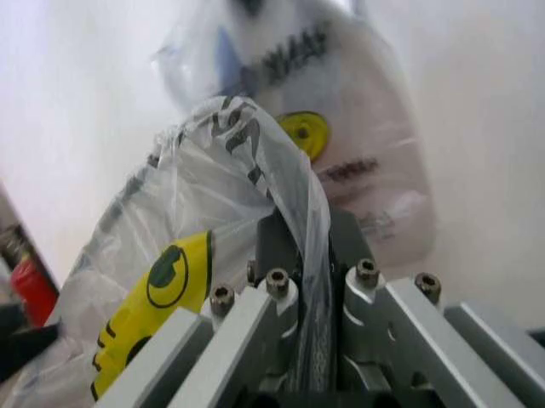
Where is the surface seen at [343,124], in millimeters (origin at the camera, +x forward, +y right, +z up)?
(372, 99, 82)

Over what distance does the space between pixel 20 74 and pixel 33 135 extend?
98 millimetres

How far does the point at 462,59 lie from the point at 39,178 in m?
0.845

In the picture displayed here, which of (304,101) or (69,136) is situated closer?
(304,101)

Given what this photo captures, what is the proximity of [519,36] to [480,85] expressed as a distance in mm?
46

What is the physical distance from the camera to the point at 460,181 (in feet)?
1.157

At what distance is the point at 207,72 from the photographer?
0.976 ft

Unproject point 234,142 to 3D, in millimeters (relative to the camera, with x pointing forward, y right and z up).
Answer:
(137, -18, 23)

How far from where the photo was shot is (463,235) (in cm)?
37.0

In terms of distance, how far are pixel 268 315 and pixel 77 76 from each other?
2.002 feet

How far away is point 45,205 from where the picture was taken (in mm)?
672

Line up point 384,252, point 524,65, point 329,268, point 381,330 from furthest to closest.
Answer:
point 384,252 → point 524,65 → point 329,268 → point 381,330

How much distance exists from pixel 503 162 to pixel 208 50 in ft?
1.195

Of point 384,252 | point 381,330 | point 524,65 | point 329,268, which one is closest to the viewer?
point 381,330

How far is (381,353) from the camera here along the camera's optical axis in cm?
8.5

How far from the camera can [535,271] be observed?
35.3 cm

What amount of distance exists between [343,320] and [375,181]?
307 millimetres

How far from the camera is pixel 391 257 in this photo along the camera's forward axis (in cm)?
39.1

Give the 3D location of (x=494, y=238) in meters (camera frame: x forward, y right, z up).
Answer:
(0.358, 0.294, -0.032)

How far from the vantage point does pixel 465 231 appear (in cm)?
36.7

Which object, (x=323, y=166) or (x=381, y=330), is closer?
(x=381, y=330)

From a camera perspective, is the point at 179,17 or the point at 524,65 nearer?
the point at 524,65

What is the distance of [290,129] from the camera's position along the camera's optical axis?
15.89 inches
